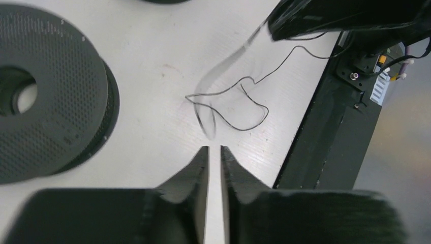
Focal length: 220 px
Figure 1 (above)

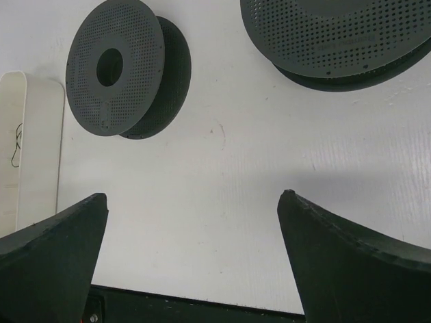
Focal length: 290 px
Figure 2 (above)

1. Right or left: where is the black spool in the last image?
left
